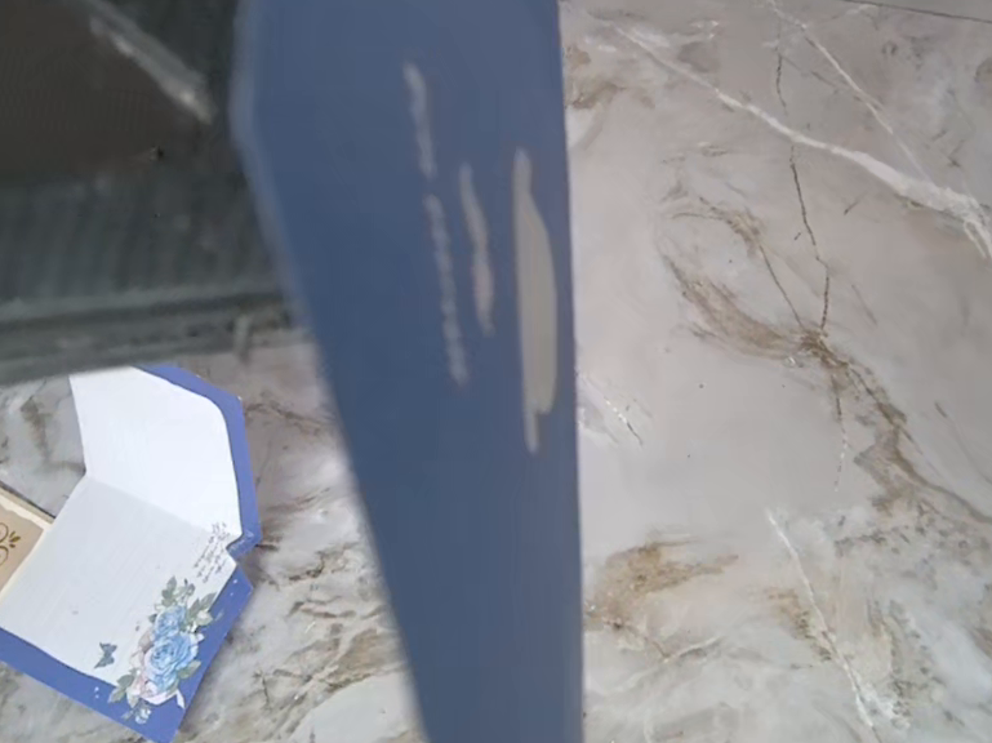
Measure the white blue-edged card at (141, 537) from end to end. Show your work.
Real size ≈ 14.7 cm
Edges: (83, 704), (198, 378)
Size in pixels = √((198 − 83)² + (704 − 378)²) = 346 px
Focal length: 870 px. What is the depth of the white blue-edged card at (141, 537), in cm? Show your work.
Distance = focal length × real size / size in pixels = 870 × 14.7 / 346 = 37.0 cm
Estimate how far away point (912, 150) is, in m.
0.44
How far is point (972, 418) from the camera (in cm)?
37.3
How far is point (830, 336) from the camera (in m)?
0.40
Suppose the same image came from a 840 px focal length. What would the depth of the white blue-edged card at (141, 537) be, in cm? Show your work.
Distance = focal length × real size / size in pixels = 840 × 14.7 / 346 = 35.7 cm
